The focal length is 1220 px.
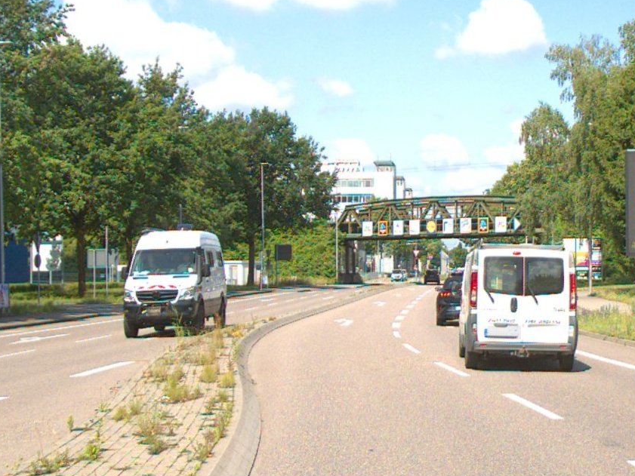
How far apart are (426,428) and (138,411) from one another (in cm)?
286

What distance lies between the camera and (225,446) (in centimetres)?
973

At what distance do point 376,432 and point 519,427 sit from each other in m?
1.51

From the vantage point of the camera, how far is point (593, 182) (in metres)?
67.5

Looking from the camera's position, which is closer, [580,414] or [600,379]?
[580,414]

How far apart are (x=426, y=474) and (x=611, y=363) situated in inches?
534

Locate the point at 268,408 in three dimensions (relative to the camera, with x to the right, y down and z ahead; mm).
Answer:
(-562, 1874, 14153)

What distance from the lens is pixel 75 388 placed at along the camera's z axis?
58.6 feet

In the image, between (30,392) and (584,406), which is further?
(30,392)

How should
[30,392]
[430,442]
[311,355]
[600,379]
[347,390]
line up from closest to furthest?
[430,442], [347,390], [30,392], [600,379], [311,355]

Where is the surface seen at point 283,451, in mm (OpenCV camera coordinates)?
(-294, 1780, 10707)

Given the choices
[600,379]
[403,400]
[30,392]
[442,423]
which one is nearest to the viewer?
[442,423]

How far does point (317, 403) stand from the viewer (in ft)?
48.6

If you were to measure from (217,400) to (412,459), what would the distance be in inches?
137

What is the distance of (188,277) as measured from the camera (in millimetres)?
33047

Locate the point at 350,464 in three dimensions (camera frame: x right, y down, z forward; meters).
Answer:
(0.27, 1.77, 9.96)

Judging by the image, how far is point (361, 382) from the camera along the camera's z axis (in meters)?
17.7

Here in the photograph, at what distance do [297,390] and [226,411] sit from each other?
13.5 feet

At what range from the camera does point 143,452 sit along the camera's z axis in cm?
963

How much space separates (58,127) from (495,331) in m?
41.5

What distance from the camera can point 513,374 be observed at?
63.3 ft

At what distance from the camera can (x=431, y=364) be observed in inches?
853

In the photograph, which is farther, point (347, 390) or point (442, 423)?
point (347, 390)
